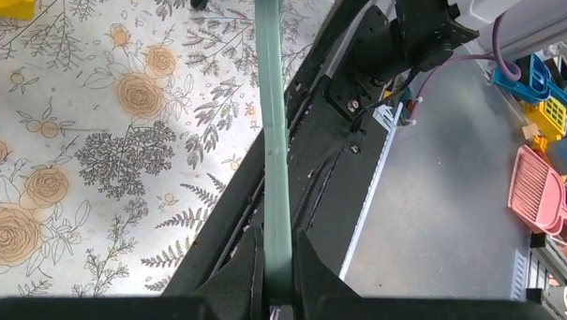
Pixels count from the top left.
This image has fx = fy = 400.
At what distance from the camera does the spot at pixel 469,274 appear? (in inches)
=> 22.4 in
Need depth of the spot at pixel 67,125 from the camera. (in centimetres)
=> 30.6 cm
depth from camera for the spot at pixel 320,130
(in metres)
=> 0.464 m
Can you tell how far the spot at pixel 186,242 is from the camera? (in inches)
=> 13.2 in
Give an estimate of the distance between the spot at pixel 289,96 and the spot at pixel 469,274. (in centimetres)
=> 37.2 cm
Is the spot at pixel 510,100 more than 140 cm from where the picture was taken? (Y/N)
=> N
